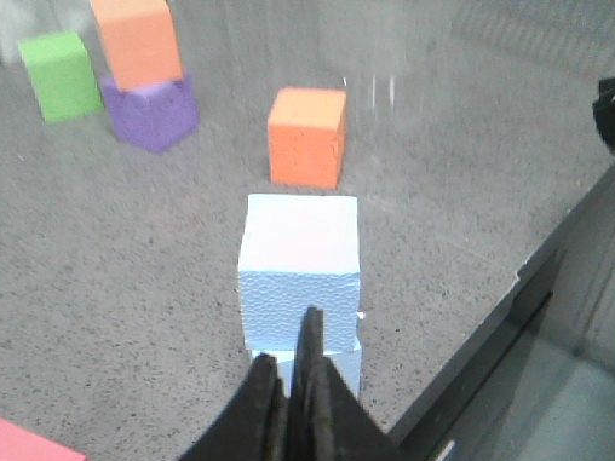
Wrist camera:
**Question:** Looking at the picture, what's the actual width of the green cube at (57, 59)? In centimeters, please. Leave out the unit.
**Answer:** 5.9

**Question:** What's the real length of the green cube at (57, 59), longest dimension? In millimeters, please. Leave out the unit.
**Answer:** 86

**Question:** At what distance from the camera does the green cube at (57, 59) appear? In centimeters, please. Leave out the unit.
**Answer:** 58.6

